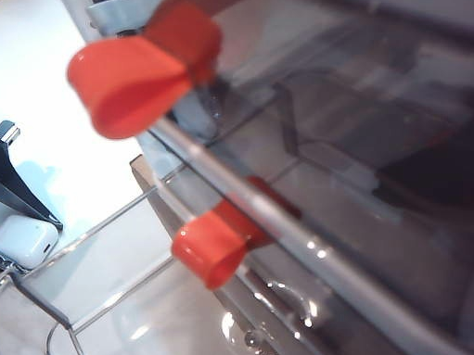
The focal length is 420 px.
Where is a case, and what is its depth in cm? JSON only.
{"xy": [23, 242], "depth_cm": 34.4}
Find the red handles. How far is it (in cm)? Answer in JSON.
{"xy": [208, 242], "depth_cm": 9.7}
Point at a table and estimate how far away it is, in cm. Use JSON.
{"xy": [23, 116], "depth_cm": 50.8}
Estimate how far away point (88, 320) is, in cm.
30.7
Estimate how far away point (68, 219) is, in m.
0.38
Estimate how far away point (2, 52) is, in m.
0.64
